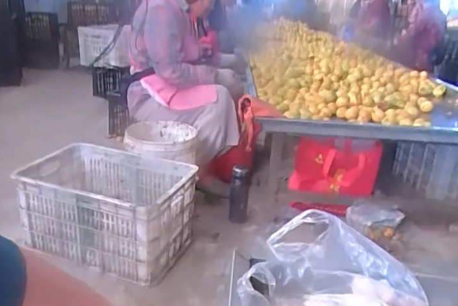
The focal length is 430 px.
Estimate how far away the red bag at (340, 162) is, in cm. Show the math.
Edges: (294, 160), (378, 168)
Actual size ≈ 34.7 cm
Size in pixels = sqrt((378 - 294)^2 + (168 - 160)^2) = 84 px
Depth = focal length * actual size / size in pixels = 430 * 34.7 / 84 = 177.6 cm
